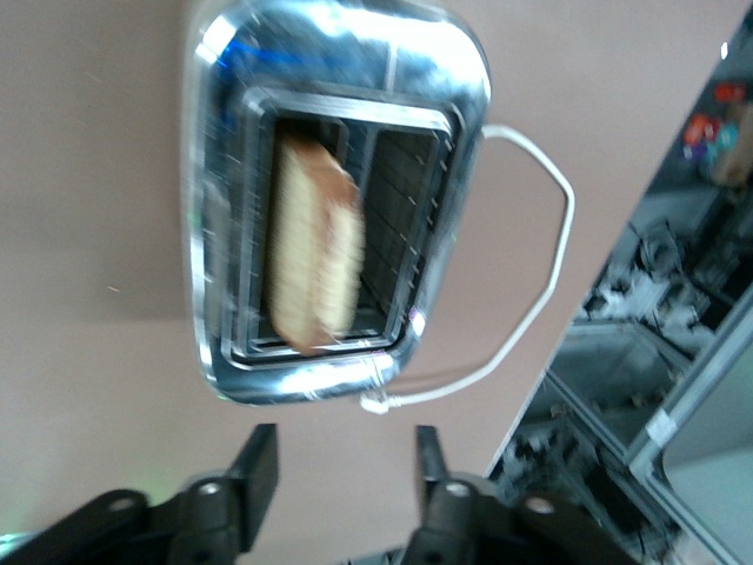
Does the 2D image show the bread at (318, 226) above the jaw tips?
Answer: Yes.
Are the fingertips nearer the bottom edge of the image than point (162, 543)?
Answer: No.
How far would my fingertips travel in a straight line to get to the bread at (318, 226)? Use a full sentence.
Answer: The straight-line distance between the gripper tips and the bread at (318, 226) is 0.091 m.
